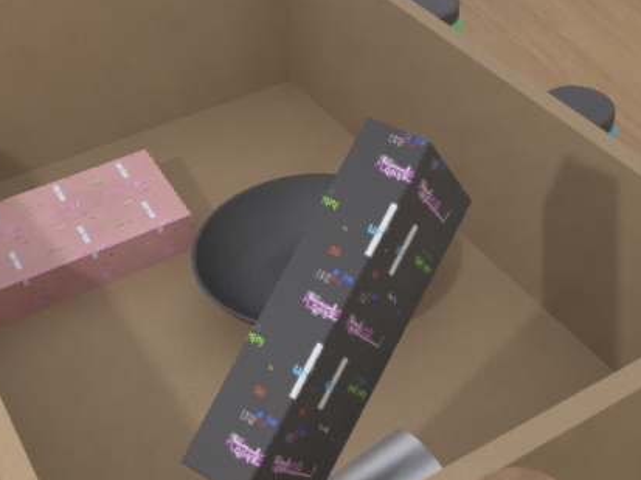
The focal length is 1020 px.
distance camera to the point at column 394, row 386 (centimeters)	71
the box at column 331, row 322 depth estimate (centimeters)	47
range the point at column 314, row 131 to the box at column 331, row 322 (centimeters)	50
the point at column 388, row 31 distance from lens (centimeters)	81
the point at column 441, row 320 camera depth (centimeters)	75
